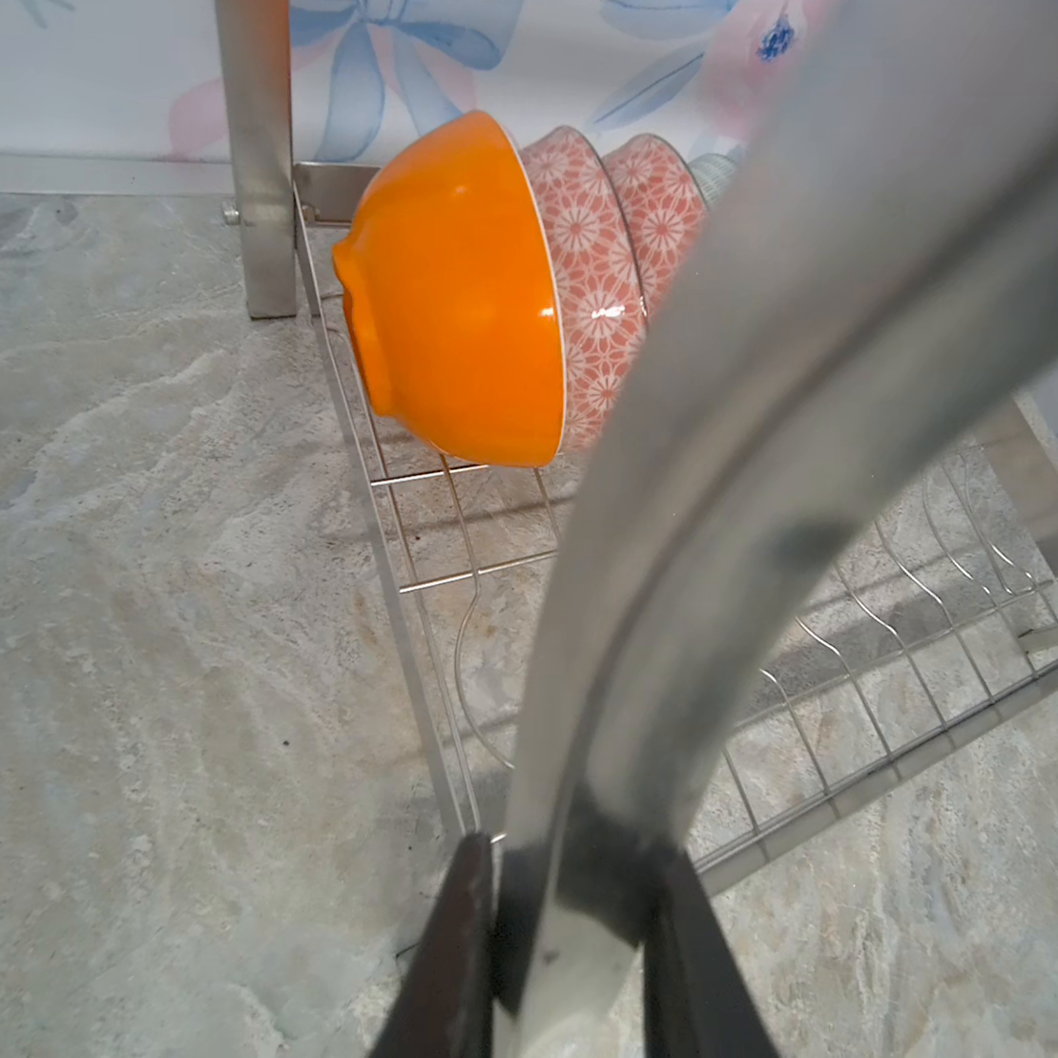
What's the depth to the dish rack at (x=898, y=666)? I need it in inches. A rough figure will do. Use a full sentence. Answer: The estimated depth of the dish rack at (x=898, y=666) from the camera is 14 in.
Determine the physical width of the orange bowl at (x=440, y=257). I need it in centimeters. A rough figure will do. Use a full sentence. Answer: Measured across, the orange bowl at (x=440, y=257) comes to 7 cm.
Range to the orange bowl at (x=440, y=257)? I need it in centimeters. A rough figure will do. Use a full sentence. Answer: The distance from the camera to the orange bowl at (x=440, y=257) is 19 cm.
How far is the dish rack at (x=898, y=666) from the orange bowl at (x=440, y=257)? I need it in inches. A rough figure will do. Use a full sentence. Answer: Measured point to point, the dish rack at (x=898, y=666) and the orange bowl at (x=440, y=257) are 12 in apart.
